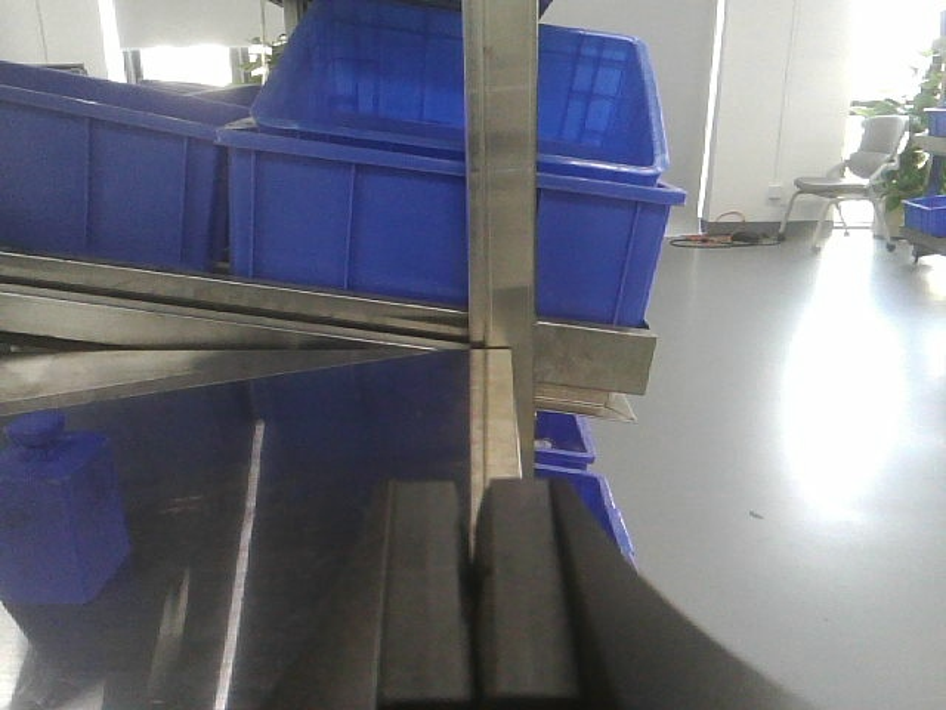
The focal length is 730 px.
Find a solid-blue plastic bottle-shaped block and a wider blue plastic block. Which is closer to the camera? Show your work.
Solid-blue plastic bottle-shaped block: at (64, 533), depth ≈ 34.4 cm
Wider blue plastic block: at (113, 169), depth ≈ 77.8 cm
Compare the depths: 34.4 < 77.8
Closer: solid-blue plastic bottle-shaped block
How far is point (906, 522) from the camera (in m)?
1.634
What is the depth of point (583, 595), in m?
0.085
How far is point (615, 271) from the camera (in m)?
0.757
